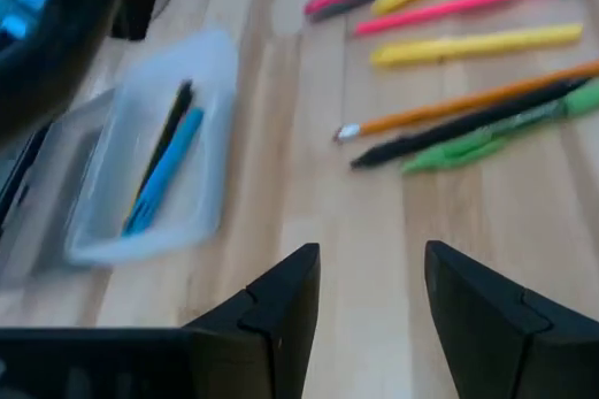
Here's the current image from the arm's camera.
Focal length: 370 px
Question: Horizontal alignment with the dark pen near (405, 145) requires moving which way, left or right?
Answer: Right.

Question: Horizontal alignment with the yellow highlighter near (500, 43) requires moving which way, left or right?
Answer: Right.

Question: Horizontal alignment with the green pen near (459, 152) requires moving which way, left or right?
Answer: Right.

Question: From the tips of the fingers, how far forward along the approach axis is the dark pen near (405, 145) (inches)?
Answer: 5.4 inches.

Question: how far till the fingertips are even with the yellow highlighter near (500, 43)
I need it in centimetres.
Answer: 16.5 centimetres.

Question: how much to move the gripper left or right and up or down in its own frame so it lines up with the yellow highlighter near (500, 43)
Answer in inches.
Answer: 3.7 inches to the right / 2.6 inches up.

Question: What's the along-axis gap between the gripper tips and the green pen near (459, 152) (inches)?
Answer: 4.7 inches.

